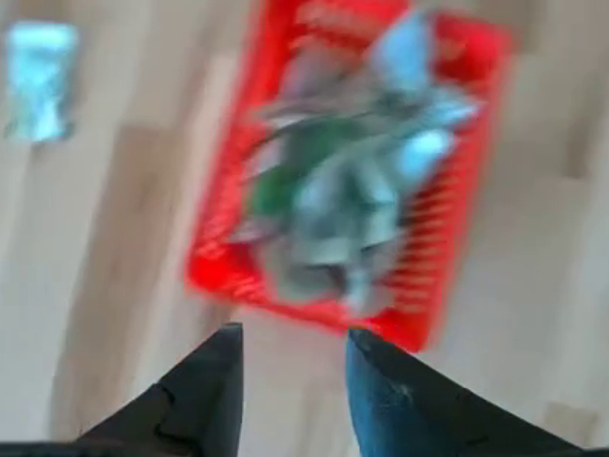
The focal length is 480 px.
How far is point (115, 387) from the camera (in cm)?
26.3
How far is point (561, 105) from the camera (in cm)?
27.0
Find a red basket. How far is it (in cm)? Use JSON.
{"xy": [344, 22], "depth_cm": 24.5}
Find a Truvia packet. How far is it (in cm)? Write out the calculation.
Position in the image: (40, 41)
Edges: (9, 82), (69, 82)
Apparent size = 69 - 9 = 60 px
True size ≈ 3.5 cm
Distance = focal length × true size / apparent size = 480 × 3.5 / 60 = 28.0 cm
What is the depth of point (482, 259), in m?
0.267
